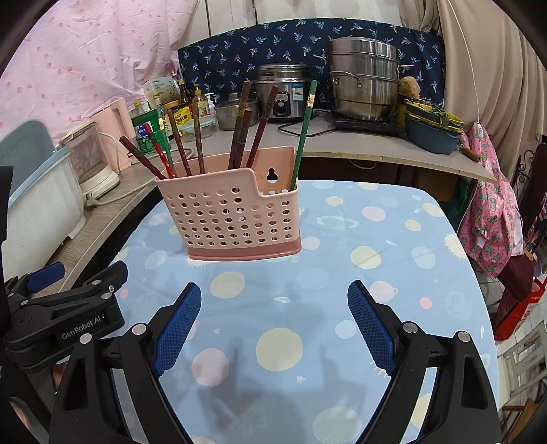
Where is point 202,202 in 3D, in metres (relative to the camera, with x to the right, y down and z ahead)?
(-0.092, -0.034, 0.256)

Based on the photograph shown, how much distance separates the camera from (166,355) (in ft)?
0.217

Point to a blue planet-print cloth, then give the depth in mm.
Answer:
[342, 246], 316 mm

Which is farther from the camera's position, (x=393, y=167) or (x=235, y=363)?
(x=393, y=167)

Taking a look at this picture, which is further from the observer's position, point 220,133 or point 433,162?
point 220,133

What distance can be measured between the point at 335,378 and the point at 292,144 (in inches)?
22.76

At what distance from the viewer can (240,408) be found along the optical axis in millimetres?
159

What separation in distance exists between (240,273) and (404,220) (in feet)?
1.004

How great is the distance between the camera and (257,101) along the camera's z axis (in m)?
0.764

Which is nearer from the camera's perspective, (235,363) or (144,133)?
(235,363)

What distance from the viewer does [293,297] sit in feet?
0.851

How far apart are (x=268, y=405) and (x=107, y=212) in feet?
1.571

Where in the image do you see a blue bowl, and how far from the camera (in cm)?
(432,133), 48.7 cm

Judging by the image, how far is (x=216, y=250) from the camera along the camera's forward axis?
31.3 cm

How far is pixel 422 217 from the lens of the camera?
343 millimetres

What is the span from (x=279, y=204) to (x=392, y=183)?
0.585 m

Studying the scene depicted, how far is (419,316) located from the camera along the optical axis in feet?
0.674

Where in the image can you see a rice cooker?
[282,92]

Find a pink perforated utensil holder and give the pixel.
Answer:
(232, 219)

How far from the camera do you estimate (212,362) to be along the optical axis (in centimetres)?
20.2

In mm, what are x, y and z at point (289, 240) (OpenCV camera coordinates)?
(20, 15, 304)
